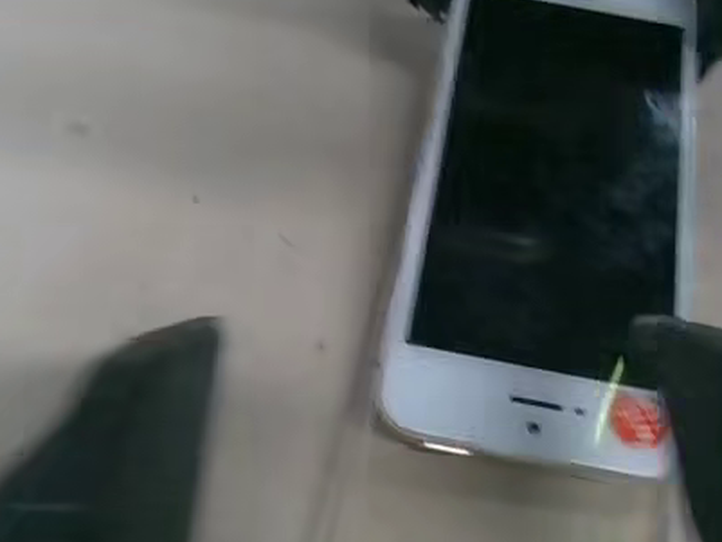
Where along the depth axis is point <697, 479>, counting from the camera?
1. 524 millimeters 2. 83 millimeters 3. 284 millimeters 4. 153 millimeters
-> 2
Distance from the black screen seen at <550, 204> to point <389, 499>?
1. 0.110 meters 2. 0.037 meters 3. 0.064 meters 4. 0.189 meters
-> 3
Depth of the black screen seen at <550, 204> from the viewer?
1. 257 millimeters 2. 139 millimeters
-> 2
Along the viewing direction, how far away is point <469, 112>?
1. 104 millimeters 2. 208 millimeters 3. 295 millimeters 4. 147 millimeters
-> 4
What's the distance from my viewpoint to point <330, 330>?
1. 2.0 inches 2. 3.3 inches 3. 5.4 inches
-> 3
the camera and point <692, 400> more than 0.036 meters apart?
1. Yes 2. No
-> 1
